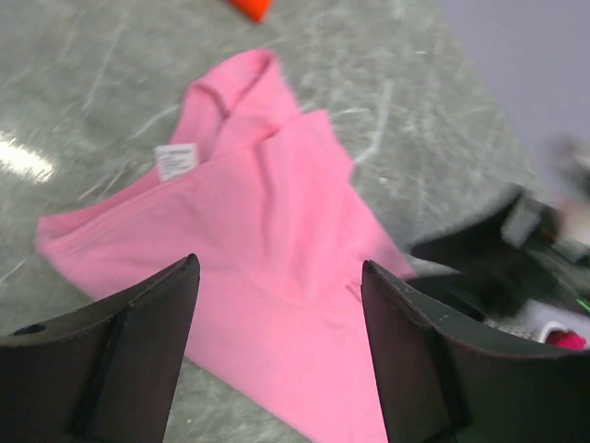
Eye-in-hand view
Operator: Looking at the picture, what's the actual width of the white care label at pixel [175, 159]? Roughly is fine.
Robot: About 32 millimeters
Operator: From the camera, how far is the white care label at pixel [175, 159]? Roughly is fine.
Robot: About 278 millimeters
Operator: What's the camera depth reading for the pink t-shirt? Roughly is fine.
Robot: About 344 millimeters
